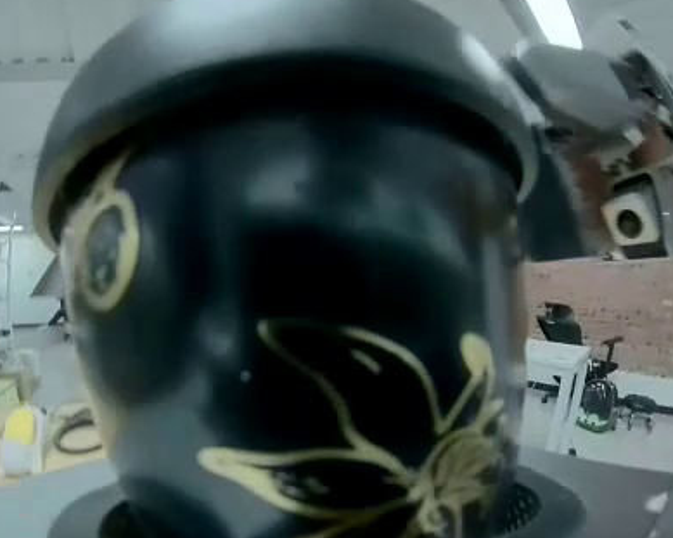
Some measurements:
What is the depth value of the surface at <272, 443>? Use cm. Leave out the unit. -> 9.5
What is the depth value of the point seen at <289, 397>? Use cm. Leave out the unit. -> 10.0
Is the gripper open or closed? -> Can't tell from this view
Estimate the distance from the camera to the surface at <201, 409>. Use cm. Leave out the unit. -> 9.9
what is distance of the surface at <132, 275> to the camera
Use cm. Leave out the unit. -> 11.1
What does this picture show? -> A glossy black rounded object with gold flower line art and a wide dark rim fills most of the view, with a bright room with a brick wall, a desk and a chair behind it.
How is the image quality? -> The room is brightly lit, but the picture is soft and somewhat blurry.
